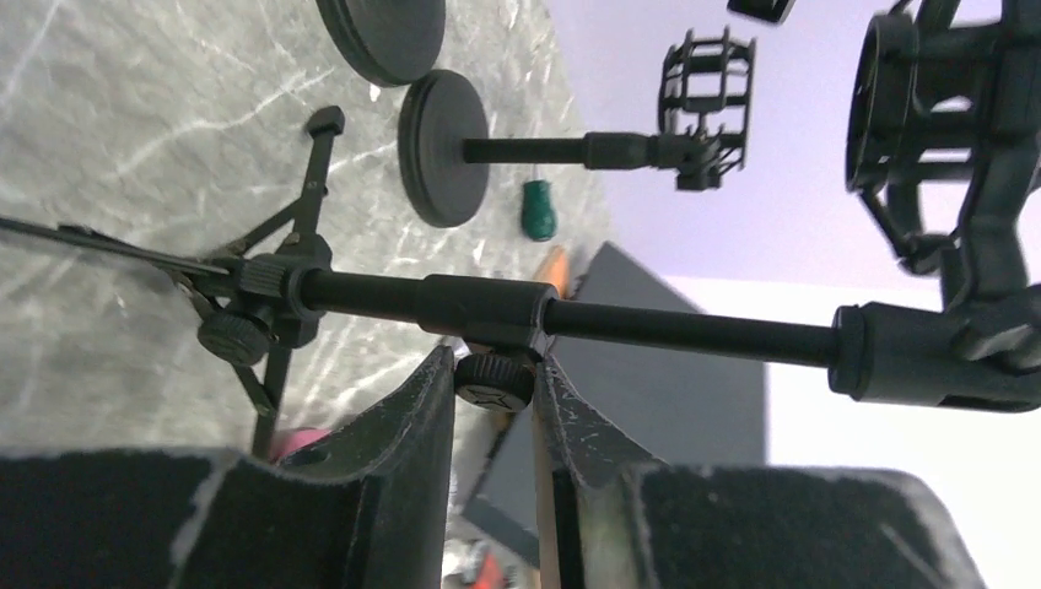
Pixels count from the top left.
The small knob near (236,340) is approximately 0.9 inches in width.
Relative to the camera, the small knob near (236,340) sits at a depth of 7.0 inches.
